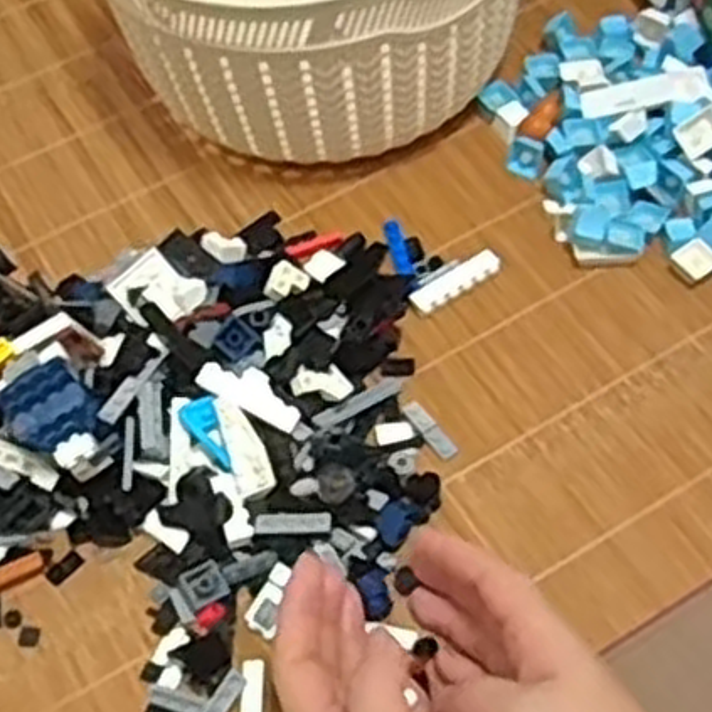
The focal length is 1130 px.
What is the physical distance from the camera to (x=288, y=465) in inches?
19.38

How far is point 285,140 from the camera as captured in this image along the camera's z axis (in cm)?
57.5

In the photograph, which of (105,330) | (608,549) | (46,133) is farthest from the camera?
(46,133)

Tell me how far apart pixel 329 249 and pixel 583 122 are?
15.4 centimetres

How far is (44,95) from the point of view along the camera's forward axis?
2.155 feet

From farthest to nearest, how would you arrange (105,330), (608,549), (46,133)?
(46,133), (105,330), (608,549)

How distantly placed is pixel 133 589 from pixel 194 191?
226mm

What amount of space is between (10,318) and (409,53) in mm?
219

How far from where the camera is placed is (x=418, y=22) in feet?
1.721

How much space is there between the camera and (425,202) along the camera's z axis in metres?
0.589

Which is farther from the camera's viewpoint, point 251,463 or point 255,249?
point 255,249

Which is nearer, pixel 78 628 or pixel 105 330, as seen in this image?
pixel 78 628

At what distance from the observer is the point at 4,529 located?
0.495m

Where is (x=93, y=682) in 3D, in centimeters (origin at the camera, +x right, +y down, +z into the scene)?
(-10.9, 13.5, 46.4)

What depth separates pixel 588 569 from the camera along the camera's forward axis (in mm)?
472

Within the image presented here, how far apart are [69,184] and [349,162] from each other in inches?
6.00

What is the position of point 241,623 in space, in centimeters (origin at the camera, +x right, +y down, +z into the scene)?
(-4.8, 11.2, 47.0)

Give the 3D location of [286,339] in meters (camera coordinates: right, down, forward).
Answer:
(-0.032, -0.008, 0.522)

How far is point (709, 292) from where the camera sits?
0.546 metres

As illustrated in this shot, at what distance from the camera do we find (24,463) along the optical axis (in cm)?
49.5

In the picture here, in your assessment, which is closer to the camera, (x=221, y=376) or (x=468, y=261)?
(x=221, y=376)

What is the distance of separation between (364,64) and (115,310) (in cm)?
16.6

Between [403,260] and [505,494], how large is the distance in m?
0.136
